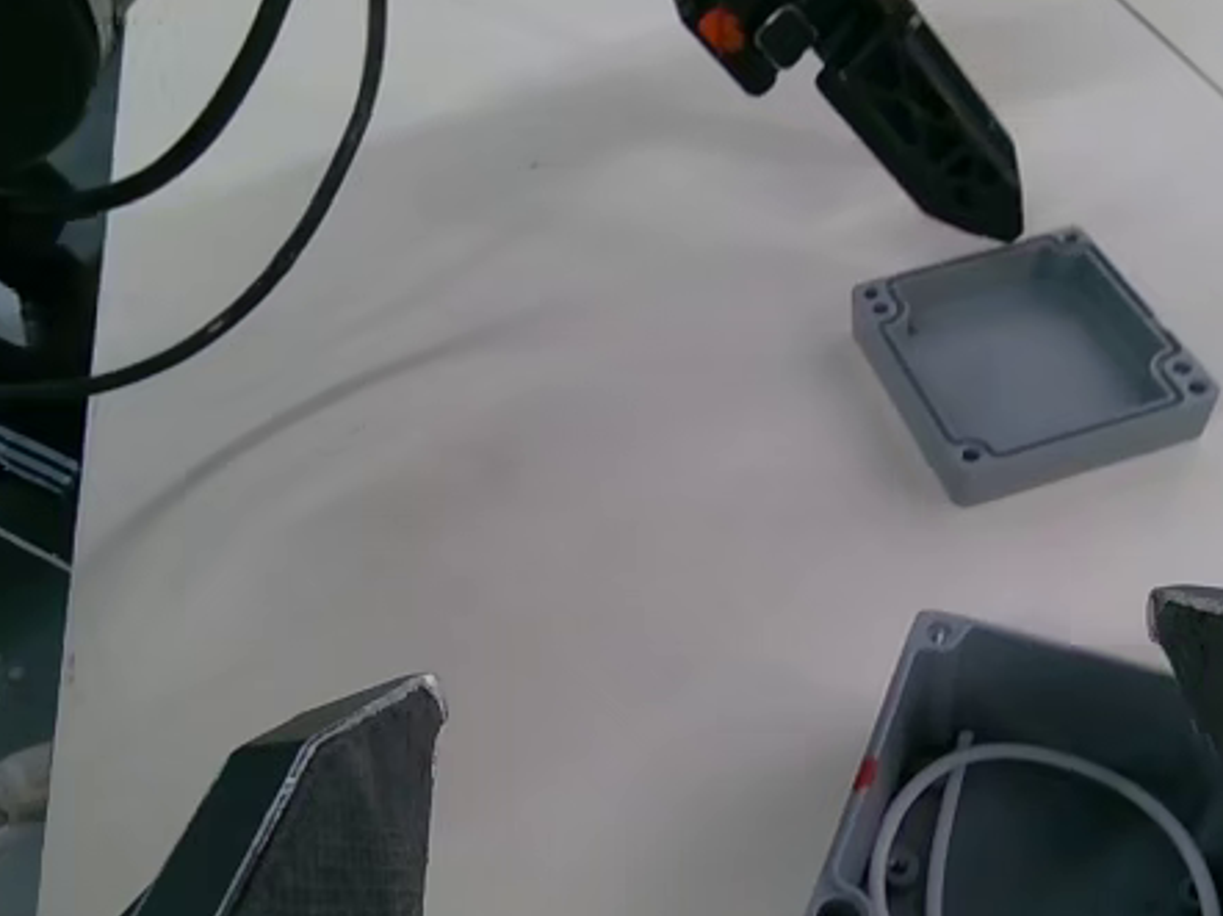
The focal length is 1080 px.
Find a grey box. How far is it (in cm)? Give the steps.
Location: (1027, 366)
Opposite edges: (896, 401), (1158, 322)
Apparent size = sqrt((1158 - 896)**2 + (401 - 322)**2) = 274 px
True size ~ 7.7 cm
Distance = focal length * true size / apparent size = 1080 * 7.7 / 274 = 30.4 cm
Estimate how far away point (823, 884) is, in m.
0.178
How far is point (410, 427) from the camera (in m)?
0.297
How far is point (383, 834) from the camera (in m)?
0.087
